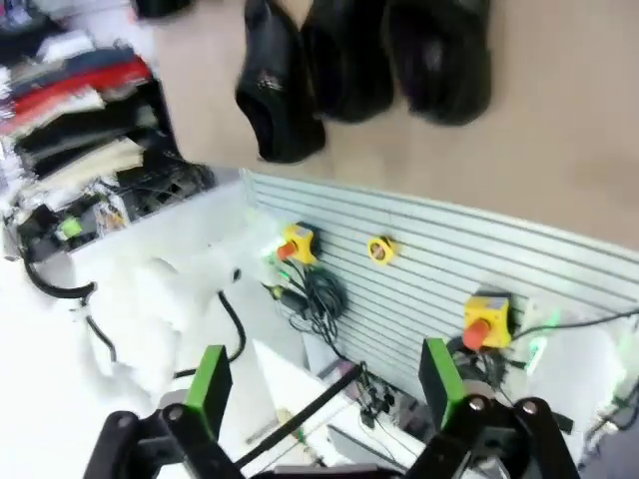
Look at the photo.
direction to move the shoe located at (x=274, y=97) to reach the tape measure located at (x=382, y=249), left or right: right
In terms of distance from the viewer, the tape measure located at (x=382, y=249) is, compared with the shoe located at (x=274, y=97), farther.
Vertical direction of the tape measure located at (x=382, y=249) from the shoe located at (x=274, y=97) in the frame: down
